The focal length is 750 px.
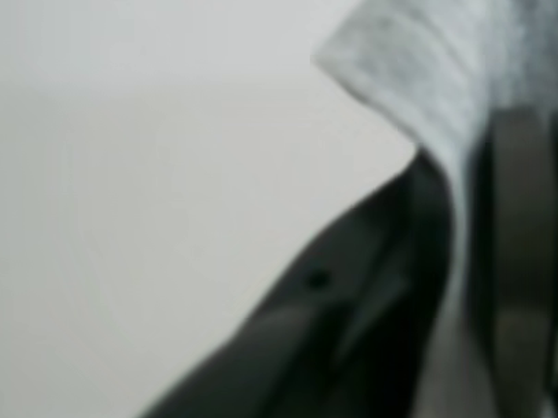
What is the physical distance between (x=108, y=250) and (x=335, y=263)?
0.565 feet

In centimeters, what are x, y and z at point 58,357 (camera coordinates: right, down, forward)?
(-6.3, 4.5, 25.5)

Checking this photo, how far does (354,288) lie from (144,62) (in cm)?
19.2

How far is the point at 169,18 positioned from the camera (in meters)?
0.262

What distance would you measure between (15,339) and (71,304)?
2.1cm

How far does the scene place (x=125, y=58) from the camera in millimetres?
266

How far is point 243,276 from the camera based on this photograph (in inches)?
9.17

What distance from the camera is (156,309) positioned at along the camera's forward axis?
244mm

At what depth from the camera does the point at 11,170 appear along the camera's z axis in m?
0.275

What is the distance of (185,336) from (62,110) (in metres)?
0.088

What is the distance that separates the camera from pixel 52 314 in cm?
25.8

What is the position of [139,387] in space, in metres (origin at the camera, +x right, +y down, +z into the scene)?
(-0.038, 0.053, 0.241)

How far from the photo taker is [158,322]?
242 mm

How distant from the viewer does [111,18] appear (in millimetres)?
271

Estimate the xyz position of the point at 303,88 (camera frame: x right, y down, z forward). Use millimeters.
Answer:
(8, -37, 235)

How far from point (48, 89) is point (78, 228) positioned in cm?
4.9

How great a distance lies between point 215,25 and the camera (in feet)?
0.831
